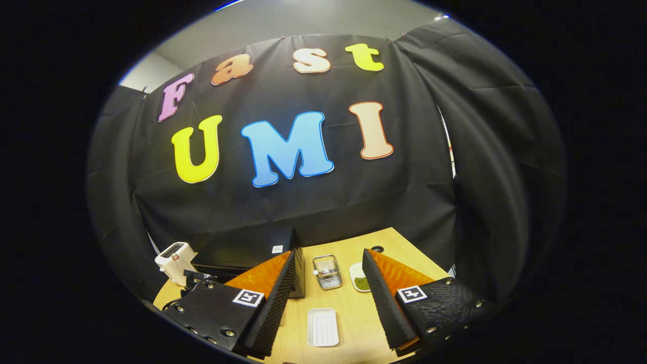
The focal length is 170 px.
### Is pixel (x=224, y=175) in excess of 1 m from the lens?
no

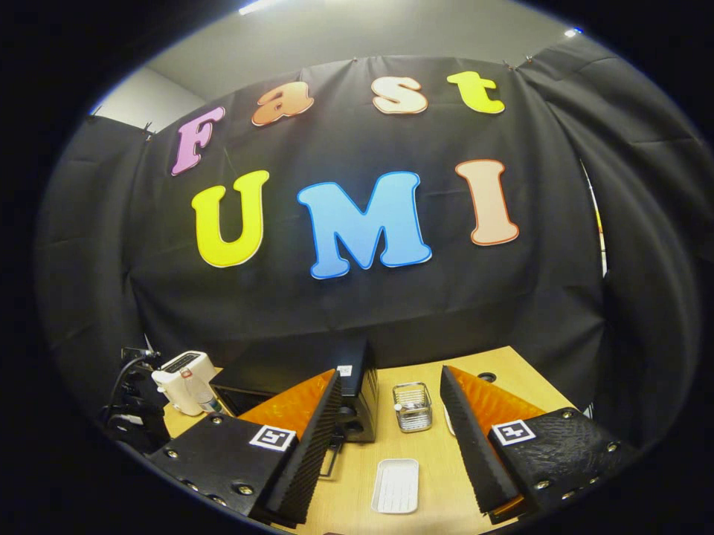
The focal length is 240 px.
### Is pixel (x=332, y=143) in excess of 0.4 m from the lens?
yes

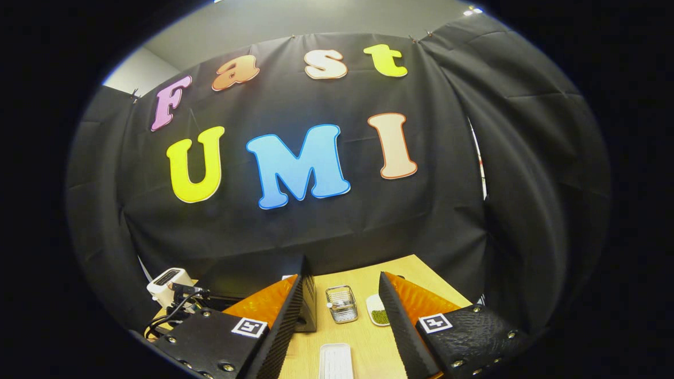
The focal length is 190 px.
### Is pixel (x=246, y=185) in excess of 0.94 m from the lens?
no

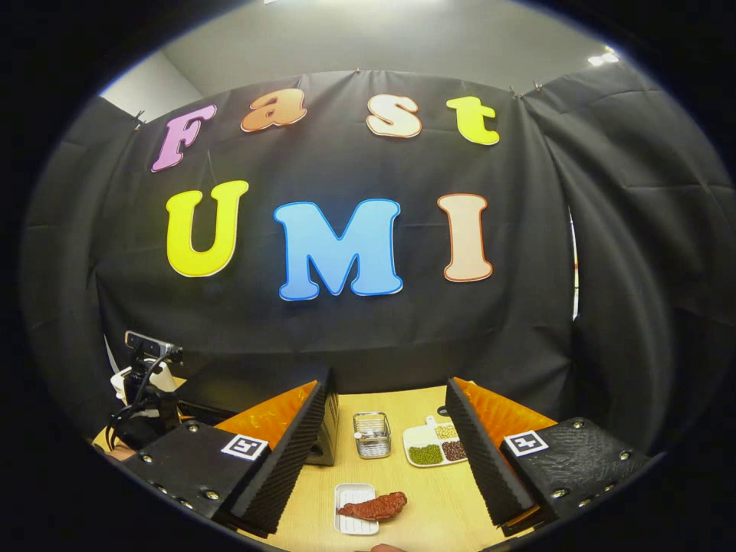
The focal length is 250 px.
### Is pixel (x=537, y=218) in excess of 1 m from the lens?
no

